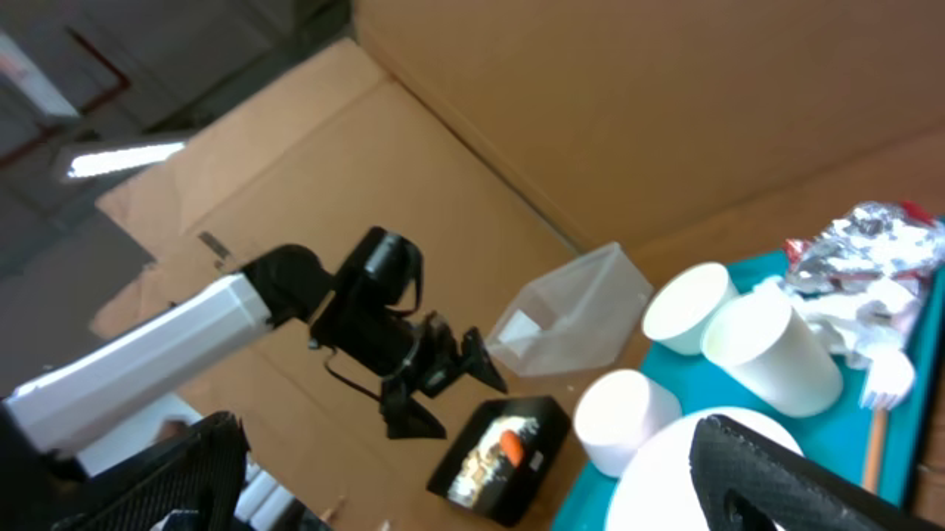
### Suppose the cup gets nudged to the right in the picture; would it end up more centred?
no

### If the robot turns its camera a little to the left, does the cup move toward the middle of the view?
no

